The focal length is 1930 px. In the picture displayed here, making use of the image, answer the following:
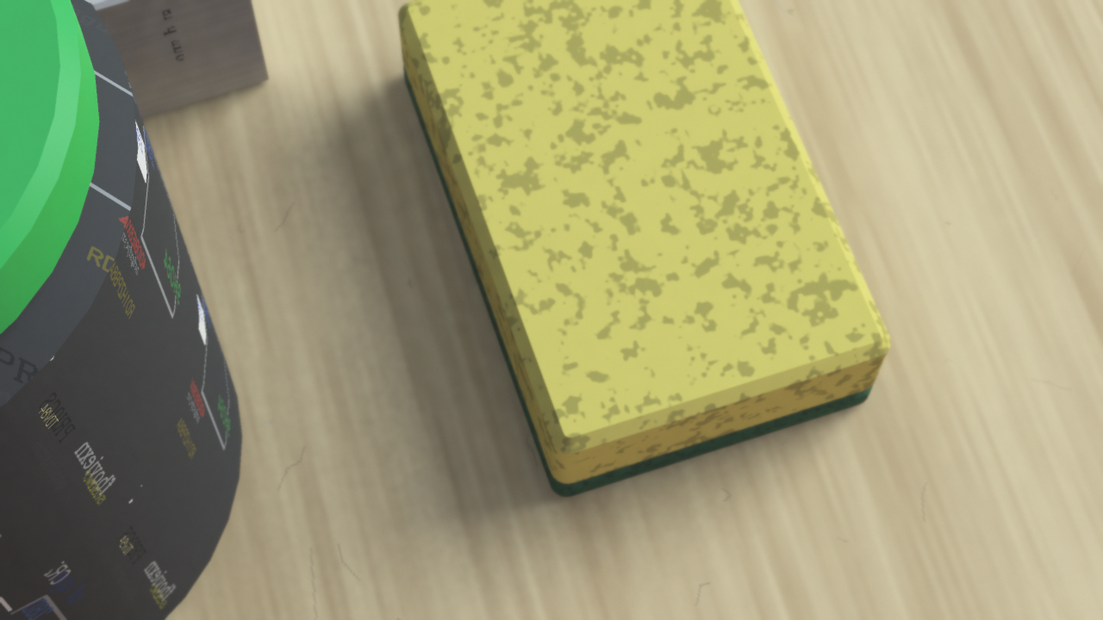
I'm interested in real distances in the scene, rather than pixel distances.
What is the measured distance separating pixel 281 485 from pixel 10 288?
124 millimetres

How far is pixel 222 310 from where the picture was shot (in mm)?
354

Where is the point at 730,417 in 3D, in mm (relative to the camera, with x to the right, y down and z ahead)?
(31, 18, 330)

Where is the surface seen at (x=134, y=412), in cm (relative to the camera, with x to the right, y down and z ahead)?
(-5.7, 1.4, 26.5)

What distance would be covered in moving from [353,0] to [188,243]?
0.201 feet

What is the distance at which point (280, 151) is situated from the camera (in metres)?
0.369

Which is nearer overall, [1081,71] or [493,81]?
[493,81]

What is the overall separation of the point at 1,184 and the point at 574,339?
0.415 feet

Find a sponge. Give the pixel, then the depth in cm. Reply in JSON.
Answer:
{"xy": [638, 226], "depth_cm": 33.5}

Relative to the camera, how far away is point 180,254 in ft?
0.913

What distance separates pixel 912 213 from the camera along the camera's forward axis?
0.365 m

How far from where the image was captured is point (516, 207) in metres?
0.336

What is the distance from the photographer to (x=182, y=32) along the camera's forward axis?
351 millimetres

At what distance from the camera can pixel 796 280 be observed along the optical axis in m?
0.331

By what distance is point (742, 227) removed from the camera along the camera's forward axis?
335 millimetres

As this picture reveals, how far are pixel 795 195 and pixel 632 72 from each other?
3.8cm

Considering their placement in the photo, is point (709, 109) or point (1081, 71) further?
point (1081, 71)
